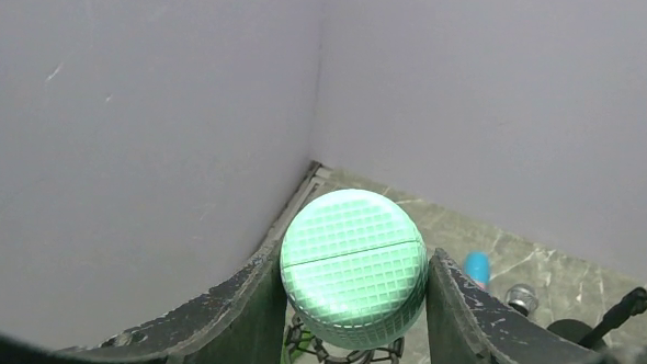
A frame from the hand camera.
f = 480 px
what depth is the mint-green microphone at 352,254 at
A rough figure will do.

Approx. 5 in.

Verify: width of the mint-green microphone at 352,254 > 0.7 in? Return a boolean.

True

